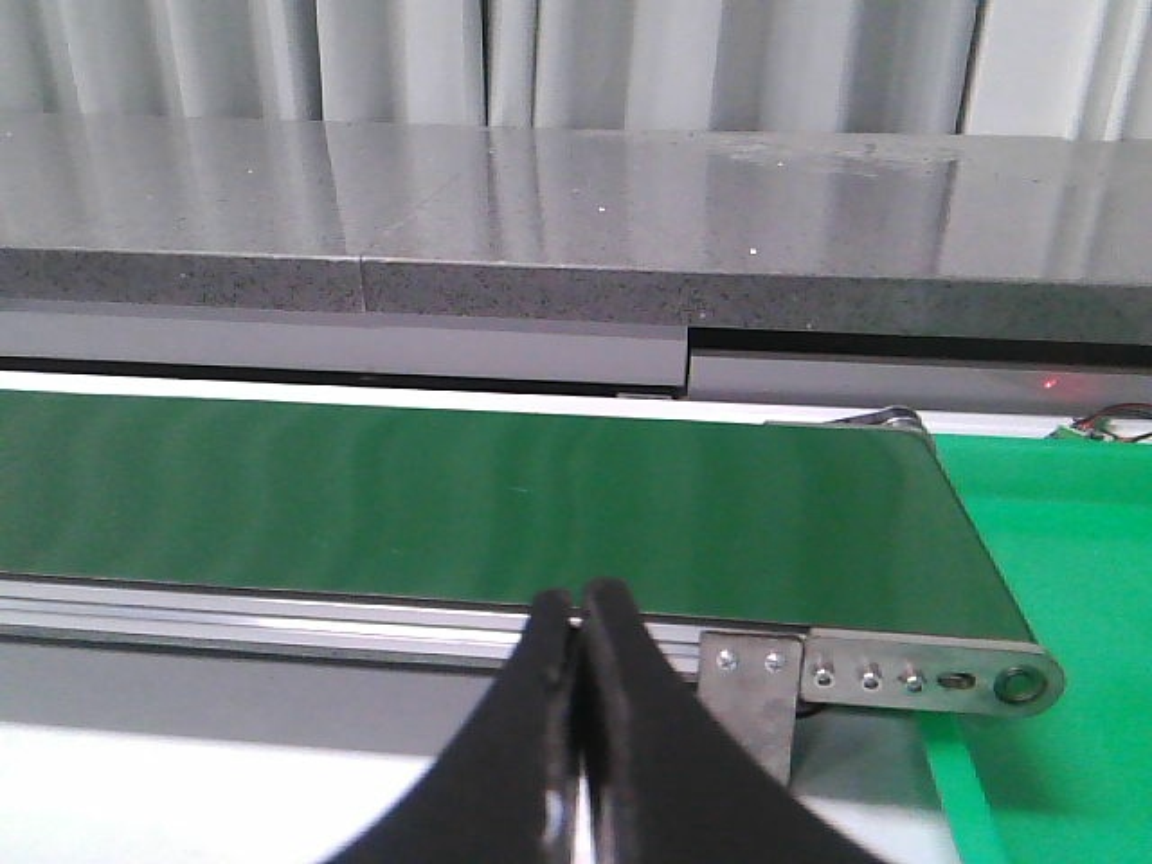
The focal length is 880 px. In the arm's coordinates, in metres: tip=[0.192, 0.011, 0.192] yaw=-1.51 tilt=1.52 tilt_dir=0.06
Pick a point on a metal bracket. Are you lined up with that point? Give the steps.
Metal bracket: at (749, 674)
Going straight down, the gripper lands: below the picture
Error right in the picture ≈ 0.061 m
Error up in the picture ≈ 0.147 m
Picture right, in the arm's axes = (cos(yaw), sin(yaw)) = (cos(-1.51), sin(-1.51)) = (0.061, -0.998)
Picture up, in the arm's axes = (-sin(yaw), cos(yaw)) = (0.998, 0.061)
Move = error right * picture right + error up * picture up = 0.061 * (0.061, -0.998) + 0.147 * (0.998, 0.061) = (0.150, -0.052) m
Goal = tip + move = (0.192, 0.011) + (0.150, -0.052) = (0.342, -0.041) m
Distance to move = sqrt(0.150^2 + (-0.052)^2) = 0.159 m
Lined up (within 0.02 m)? 0.159 >= 0.02, so no
